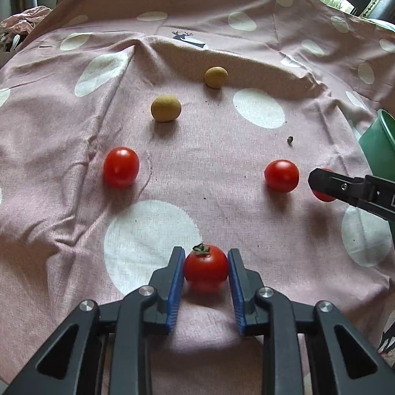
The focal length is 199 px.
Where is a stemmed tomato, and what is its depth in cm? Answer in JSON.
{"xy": [205, 268], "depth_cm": 10.4}
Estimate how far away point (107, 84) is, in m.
0.13
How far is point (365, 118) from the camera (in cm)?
28.8
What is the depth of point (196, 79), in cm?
19.8
